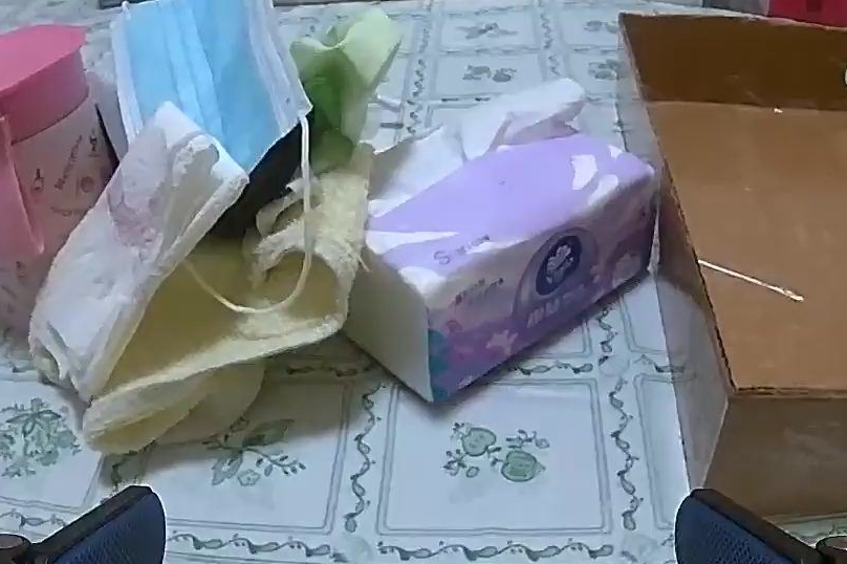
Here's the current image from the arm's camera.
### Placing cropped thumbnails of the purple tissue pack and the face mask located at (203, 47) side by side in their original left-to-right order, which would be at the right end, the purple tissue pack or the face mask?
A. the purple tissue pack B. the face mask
A

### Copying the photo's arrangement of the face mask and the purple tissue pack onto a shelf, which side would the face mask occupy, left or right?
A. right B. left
B

